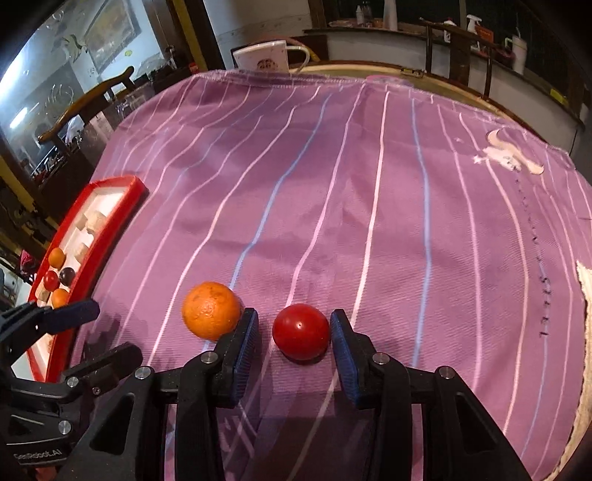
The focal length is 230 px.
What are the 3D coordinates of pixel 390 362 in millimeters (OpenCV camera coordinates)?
(37, 40, 72)

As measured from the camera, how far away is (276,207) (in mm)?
180

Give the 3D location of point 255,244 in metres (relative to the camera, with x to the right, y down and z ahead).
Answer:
(-0.028, -0.007, 0.166)

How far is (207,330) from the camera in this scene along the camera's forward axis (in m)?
0.118

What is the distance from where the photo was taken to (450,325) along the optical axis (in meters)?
0.110

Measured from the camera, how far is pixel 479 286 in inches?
4.56

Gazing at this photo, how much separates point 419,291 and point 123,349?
0.582ft

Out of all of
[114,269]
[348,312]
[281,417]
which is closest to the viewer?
[281,417]

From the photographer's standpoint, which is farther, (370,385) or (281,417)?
(281,417)

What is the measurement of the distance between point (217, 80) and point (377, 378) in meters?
0.471

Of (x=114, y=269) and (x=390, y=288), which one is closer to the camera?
(x=390, y=288)

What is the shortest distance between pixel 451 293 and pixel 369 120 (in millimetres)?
218

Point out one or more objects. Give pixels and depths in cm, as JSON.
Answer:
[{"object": "red tomato", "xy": [300, 331], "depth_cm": 10.4}, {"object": "orange", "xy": [212, 310], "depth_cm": 11.9}]

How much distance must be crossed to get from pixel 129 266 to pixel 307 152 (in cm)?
21.1

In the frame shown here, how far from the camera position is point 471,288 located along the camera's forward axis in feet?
0.385

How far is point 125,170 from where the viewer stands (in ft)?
0.911

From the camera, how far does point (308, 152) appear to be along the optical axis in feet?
0.704

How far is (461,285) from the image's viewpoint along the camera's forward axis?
0.121 metres
